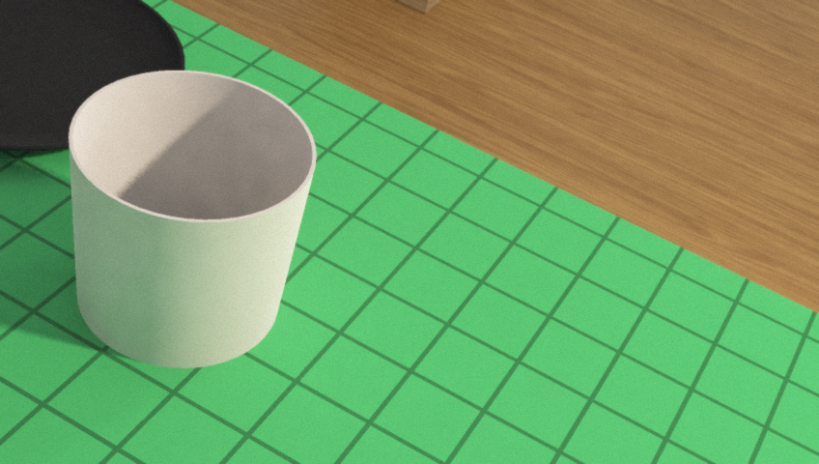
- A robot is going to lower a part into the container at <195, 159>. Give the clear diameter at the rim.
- 100 millimeters
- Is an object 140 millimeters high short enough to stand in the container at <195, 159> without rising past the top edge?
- No
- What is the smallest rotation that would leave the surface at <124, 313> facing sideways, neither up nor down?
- 3°
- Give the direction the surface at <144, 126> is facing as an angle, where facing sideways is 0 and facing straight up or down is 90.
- 3°
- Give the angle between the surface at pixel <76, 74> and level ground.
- 0°
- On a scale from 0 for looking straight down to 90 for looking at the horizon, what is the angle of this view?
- 50°
